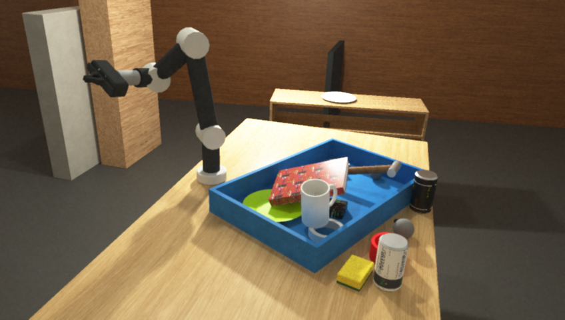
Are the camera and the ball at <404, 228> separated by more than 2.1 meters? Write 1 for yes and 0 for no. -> 0
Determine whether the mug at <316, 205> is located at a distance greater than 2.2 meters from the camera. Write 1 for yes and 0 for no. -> 0
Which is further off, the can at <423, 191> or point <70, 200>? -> Point <70, 200>.
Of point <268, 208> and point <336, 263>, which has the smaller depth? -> Point <336, 263>.
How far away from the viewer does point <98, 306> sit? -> 0.94 meters.
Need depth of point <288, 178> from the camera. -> 1.39 meters.
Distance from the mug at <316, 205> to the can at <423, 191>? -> 0.37 meters.
